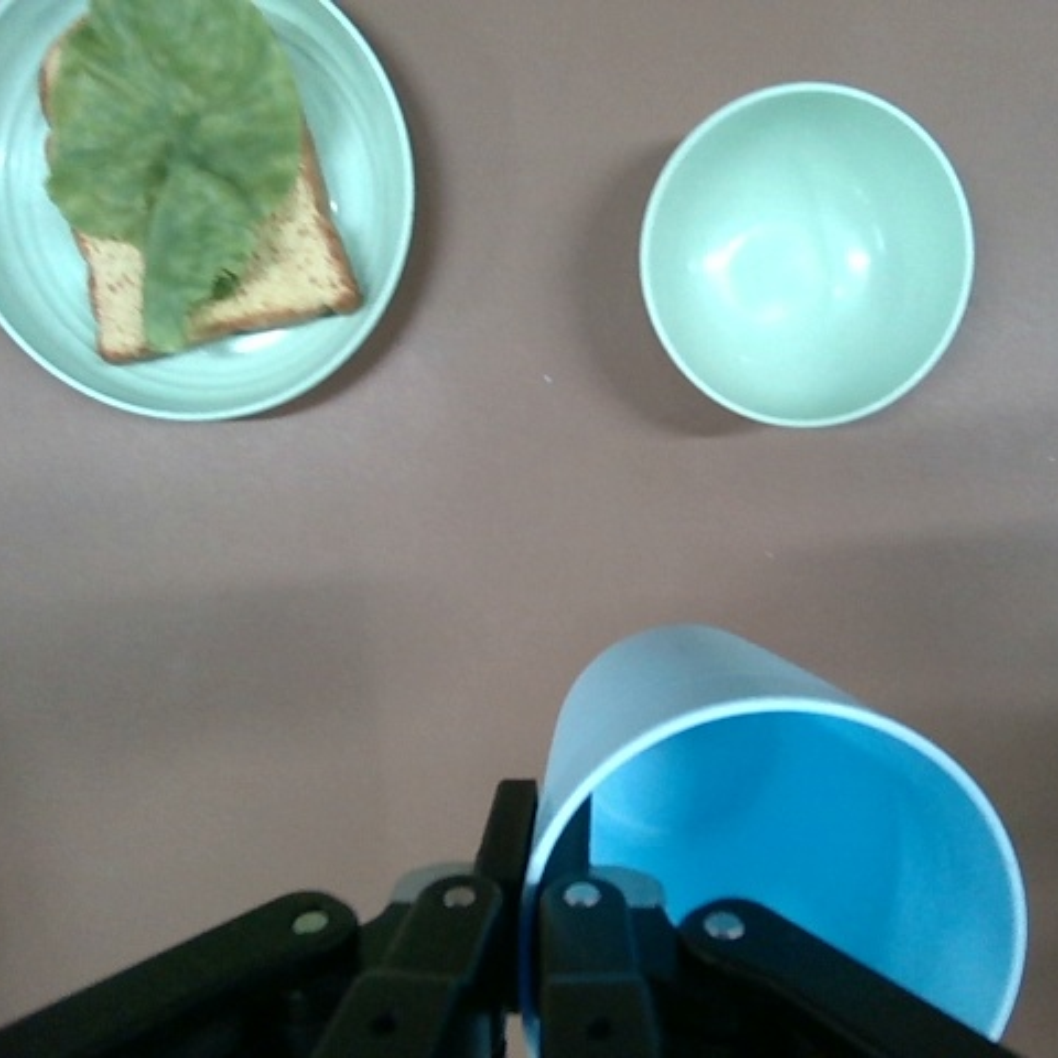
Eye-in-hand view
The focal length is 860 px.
The pale green bowl seen at (805, 263) has a width of 135 mm.
